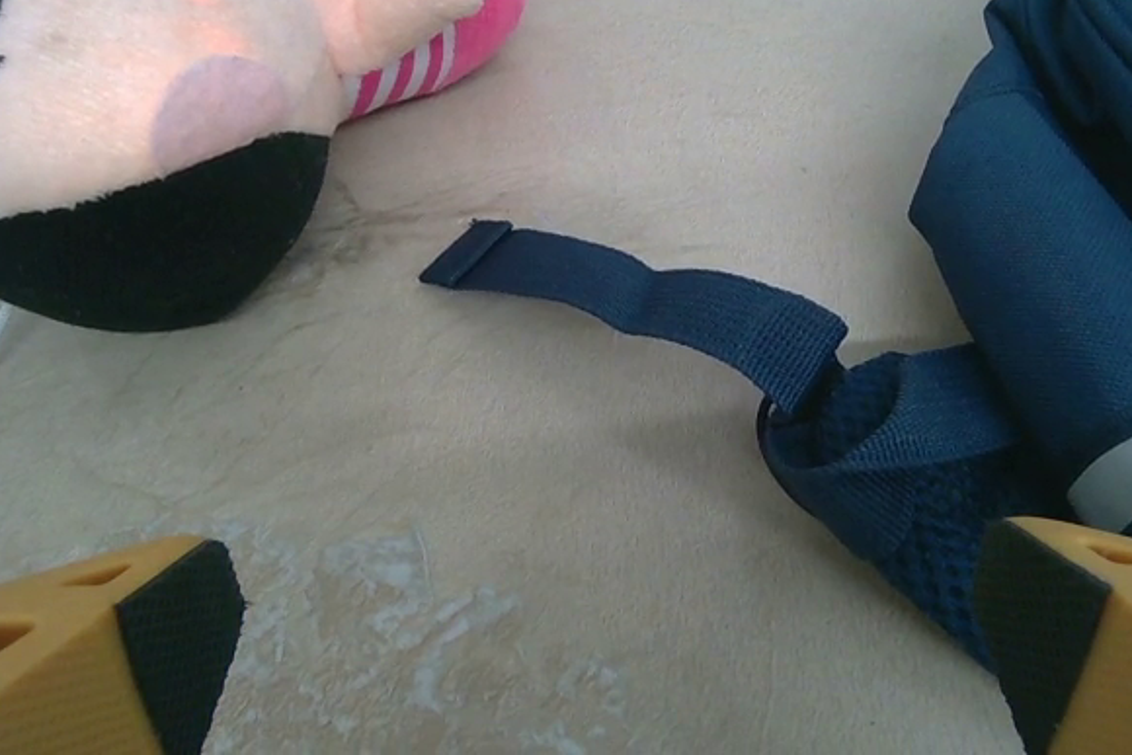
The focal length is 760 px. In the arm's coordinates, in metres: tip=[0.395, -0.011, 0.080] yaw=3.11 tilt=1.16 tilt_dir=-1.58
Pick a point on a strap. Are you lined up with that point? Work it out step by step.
Strap: pixel (769, 334)
Where the gripper would land if lowered straight down: (612, 685)
Gap right in the picture ≈ 0.033 m
Gap up in the picture ≈ 0.056 m
Picture right, in the arm's axes = (cos(yaw), sin(yaw)) = (cos(3.11), sin(3.11)) = (-1.000, 0.032)
Picture up, in the arm's axes = (-sin(yaw), cos(yaw)) = (-0.032, -1.000)
Move = gap right × picture right + gap up × picture up = 0.033 × (-1.000, 0.032) + 0.056 × (-0.032, -1.000) = (-0.035, -0.055) m
Goal = tip + move = (0.395, -0.011) + (-0.035, -0.055) = (0.360, -0.066) m
Length of the move = √((-0.035)² + (-0.055)²) = 0.065 m
Lined up (within 0.02 m)? 0.065 ≥ 0.02, so no
